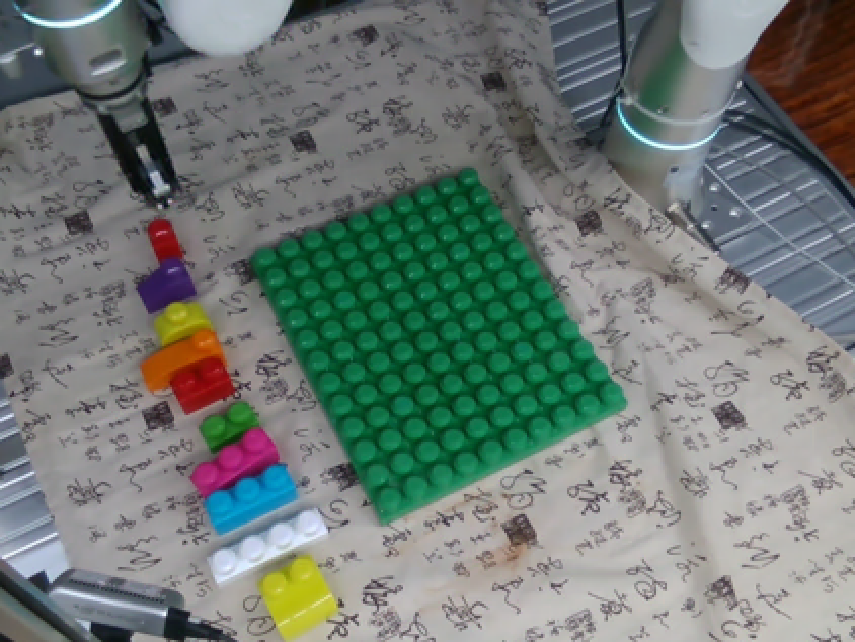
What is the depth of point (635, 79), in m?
1.03
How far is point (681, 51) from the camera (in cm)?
95.6
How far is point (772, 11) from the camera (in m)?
0.92
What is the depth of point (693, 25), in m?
0.91
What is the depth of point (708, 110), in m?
1.03
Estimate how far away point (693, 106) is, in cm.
101.7
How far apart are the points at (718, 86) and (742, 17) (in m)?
0.10
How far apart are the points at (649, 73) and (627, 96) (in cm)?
5.6
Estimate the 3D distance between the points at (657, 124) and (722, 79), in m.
0.09
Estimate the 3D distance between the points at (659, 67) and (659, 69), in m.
0.002
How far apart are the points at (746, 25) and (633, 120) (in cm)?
18.0
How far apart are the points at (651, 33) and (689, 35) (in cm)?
6.6
